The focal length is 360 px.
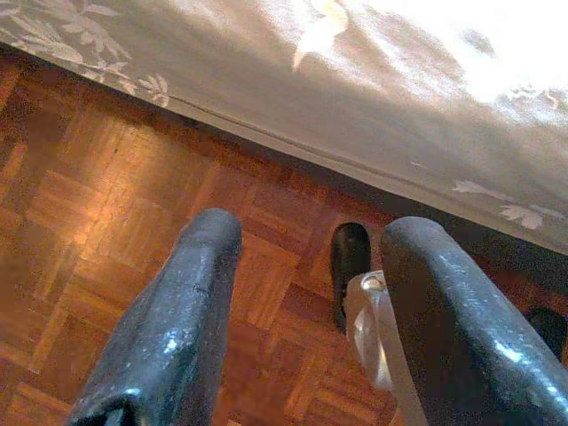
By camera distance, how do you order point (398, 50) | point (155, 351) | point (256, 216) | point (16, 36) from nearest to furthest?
point (155, 351) → point (398, 50) → point (16, 36) → point (256, 216)

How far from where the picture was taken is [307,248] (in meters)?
0.678

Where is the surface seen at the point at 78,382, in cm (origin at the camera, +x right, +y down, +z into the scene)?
(-41.0, 33.1, 69.7)

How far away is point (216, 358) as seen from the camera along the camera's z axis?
7.1cm

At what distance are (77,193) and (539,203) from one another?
2.421 ft

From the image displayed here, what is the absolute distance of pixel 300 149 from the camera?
1.358 feet

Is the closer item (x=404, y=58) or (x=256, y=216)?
(x=404, y=58)

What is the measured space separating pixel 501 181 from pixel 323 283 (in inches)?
16.46

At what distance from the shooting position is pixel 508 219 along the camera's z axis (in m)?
0.391

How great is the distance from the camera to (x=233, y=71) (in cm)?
31.1

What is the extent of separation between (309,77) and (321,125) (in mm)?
69

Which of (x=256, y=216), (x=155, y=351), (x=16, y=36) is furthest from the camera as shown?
(x=256, y=216)

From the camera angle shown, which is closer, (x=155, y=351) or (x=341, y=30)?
(x=155, y=351)

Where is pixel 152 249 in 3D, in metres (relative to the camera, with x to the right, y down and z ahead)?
(-0.259, 0.068, 0.685)

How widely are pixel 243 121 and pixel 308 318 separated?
42.0 cm

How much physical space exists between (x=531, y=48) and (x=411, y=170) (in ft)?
0.485

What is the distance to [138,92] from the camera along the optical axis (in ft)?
1.561

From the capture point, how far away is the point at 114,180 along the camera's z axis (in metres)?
0.688

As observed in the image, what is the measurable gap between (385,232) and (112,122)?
28.01 inches

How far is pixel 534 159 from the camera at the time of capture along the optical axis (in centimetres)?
27.2

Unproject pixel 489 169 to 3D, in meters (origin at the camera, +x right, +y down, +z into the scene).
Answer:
(0.171, -0.038, 0.301)

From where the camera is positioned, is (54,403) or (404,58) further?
(54,403)

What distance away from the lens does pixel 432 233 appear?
8.5 centimetres
